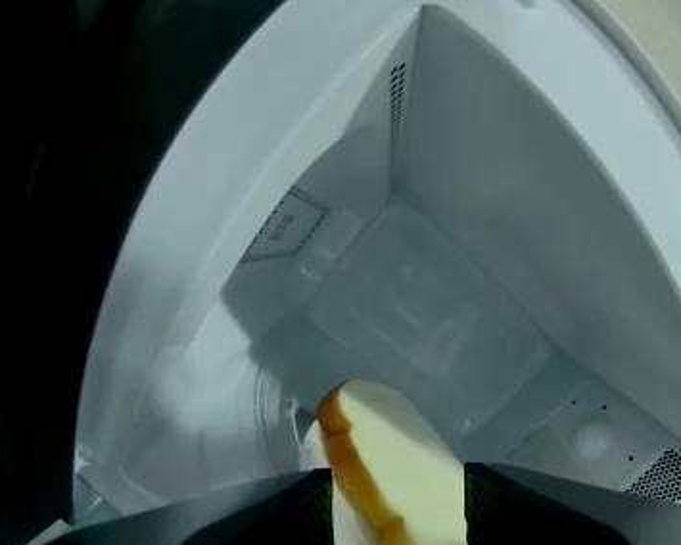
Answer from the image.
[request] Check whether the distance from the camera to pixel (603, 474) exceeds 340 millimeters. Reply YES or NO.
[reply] NO
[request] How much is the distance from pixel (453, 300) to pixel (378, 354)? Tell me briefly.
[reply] Taking depth into account, pixel (453, 300) and pixel (378, 354) are 109 millimeters apart.
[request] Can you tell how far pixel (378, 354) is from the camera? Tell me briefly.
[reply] The distance between the lens and pixel (378, 354) is 331 millimeters.
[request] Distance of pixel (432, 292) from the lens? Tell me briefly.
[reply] Pixel (432, 292) sits 318 millimeters from the camera.
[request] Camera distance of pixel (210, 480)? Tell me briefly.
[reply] Pixel (210, 480) appears at a camera distance of 109 millimeters.
